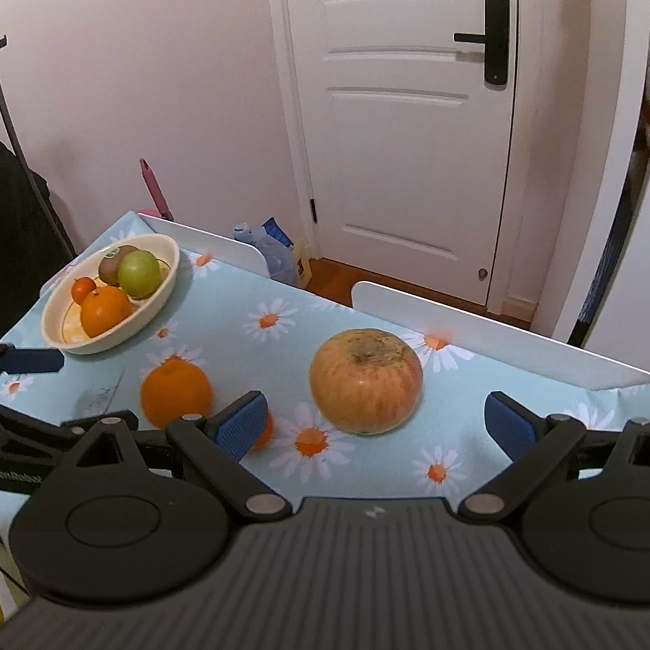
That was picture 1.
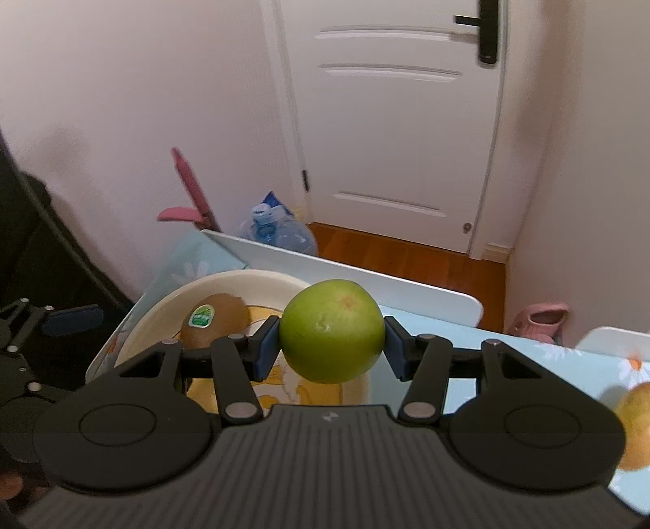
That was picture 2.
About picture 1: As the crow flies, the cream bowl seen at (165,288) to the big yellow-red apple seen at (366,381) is 0.250 metres.
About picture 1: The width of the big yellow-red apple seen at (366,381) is 0.072 metres.
